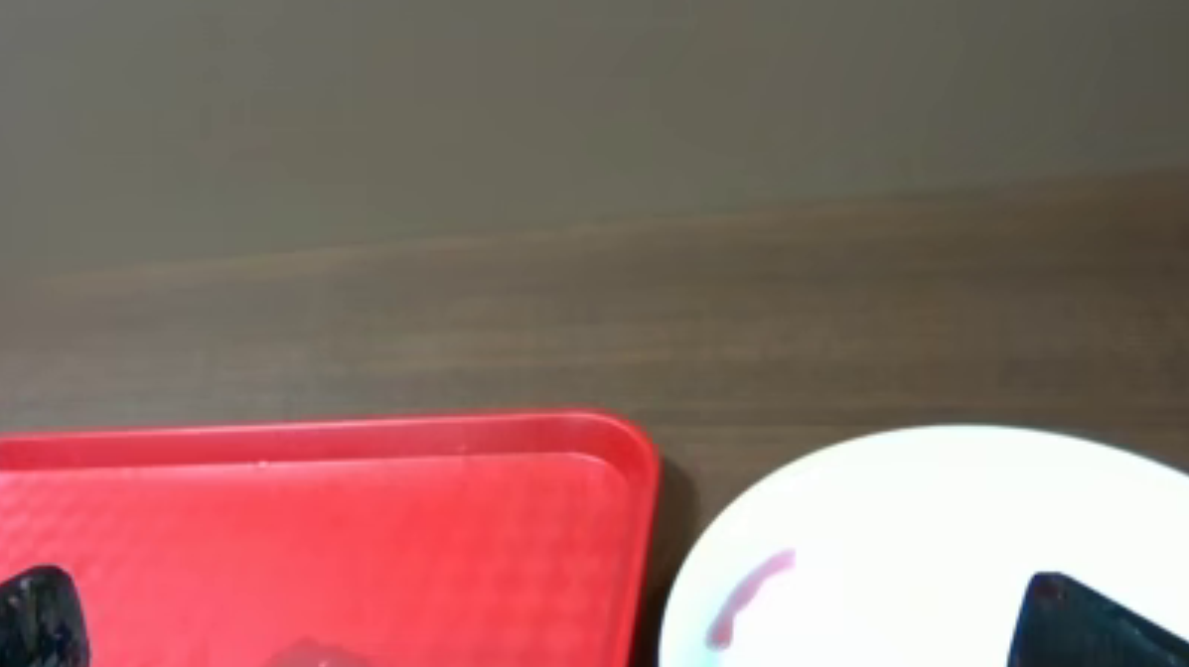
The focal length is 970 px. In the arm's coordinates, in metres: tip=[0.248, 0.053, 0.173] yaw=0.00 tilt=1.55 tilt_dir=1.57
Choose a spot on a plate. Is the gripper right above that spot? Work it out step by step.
Plate: pixel (850, 582)
Spot straight below the gripper: below the image
Error right in the image ≈ 0.065 m
Error up in the image ≈ 0.171 m
Image right, in the arm's axes = (cos(yaw), sin(yaw)) = (cos(0.00), sin(0.00)) = (1.000, 0.000)
Image up, in the arm's axes = (-sin(yaw), cos(yaw)) = (0.000, 1.000)
Move = error right × image right + error up × image up = 0.065 × (1.000, 0.000) + 0.171 × (0.000, 1.000) = (0.065, 0.171) m
Target = tip + move = (0.248, 0.053) + (0.065, 0.171) = (0.313, 0.224) m
Distance to move = √(0.065² + 0.171²) = 0.183 m
Lined up (within 0.02 m)? 0.183 ≥ 0.02, so no
